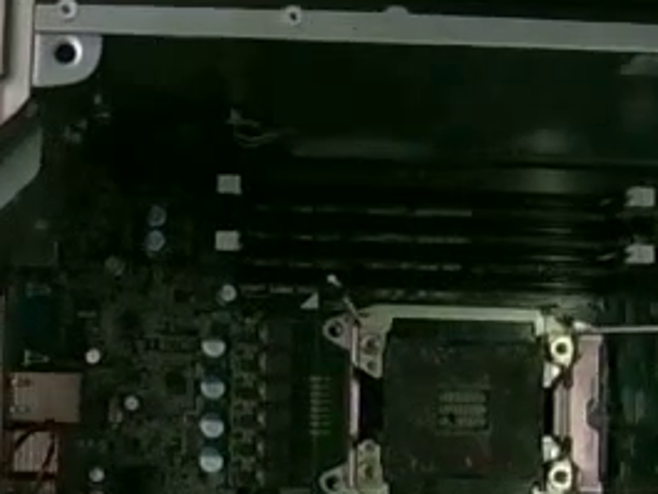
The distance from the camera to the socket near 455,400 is 14.4 inches.
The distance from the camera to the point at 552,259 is 14.9 inches.
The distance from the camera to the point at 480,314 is 14.6 inches.
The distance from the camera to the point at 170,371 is 13.9 inches.
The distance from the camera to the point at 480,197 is 14.9 inches.
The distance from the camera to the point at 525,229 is 14.9 inches.
